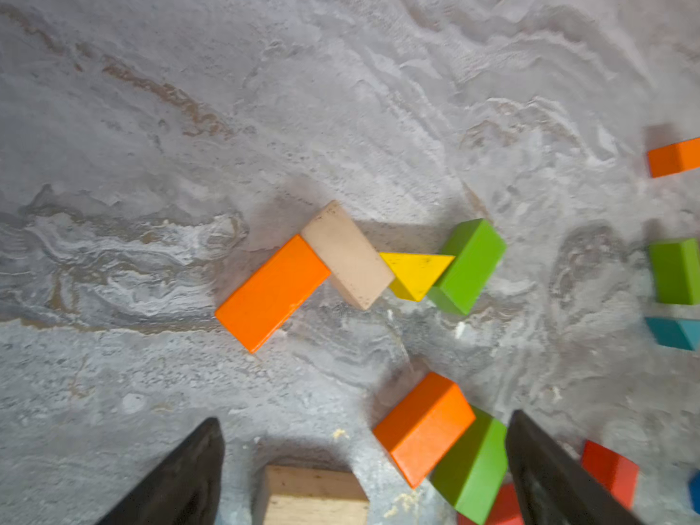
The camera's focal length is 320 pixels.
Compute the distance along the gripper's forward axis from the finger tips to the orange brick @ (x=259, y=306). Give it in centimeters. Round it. 8 cm
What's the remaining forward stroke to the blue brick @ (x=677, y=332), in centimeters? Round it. 18 cm
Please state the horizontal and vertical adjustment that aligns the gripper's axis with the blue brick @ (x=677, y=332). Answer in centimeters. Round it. right 31 cm, down 12 cm
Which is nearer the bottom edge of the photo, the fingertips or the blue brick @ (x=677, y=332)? the fingertips
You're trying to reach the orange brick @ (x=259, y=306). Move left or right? left
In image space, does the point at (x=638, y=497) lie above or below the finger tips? below
